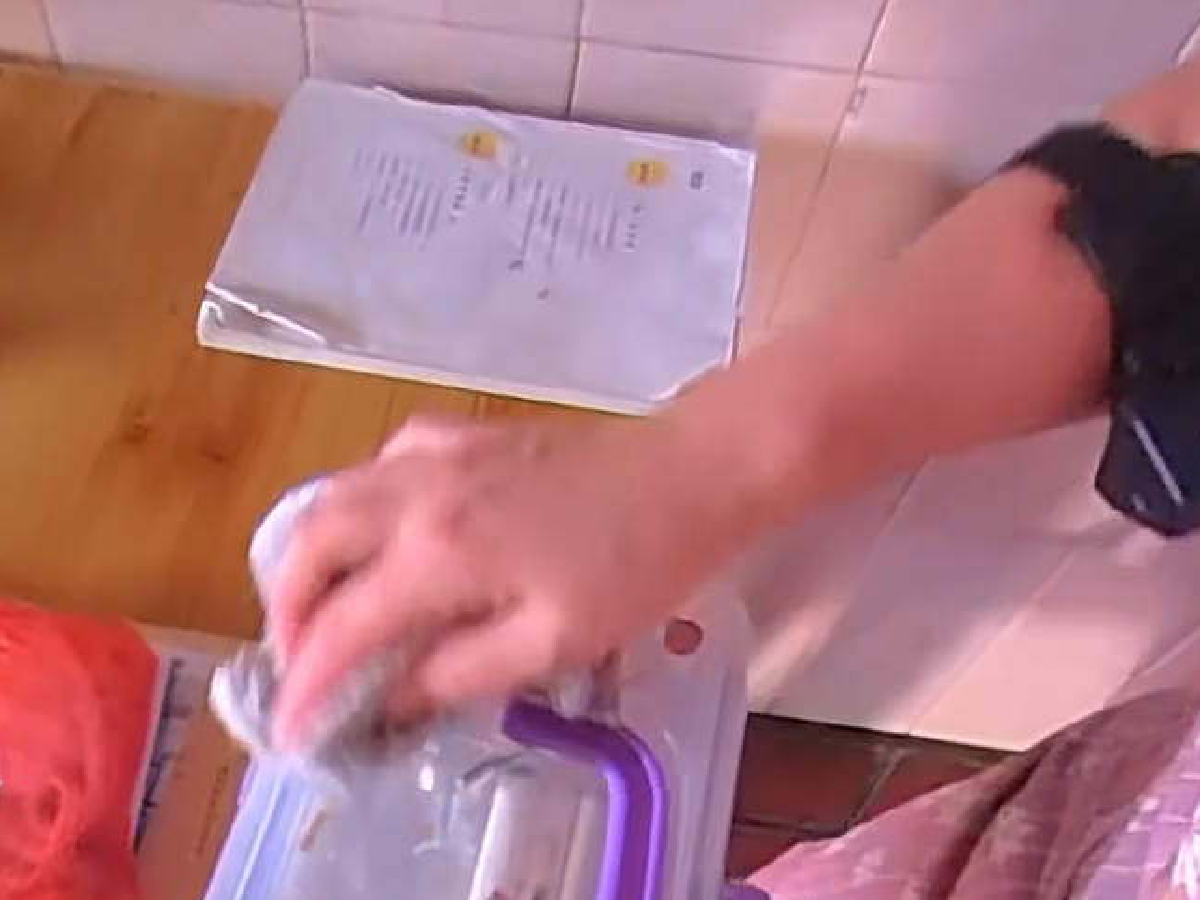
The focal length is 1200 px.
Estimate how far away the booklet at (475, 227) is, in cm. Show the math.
Endpoints: (233, 216), (741, 297)
True span ≈ 26.5 cm
Apparent span = √((741 − 233)² + (297 − 216)²) = 514 px
Distance = focal length × true span ÷ apparent span = 1200 × 26.5 ÷ 514 = 61.9 cm
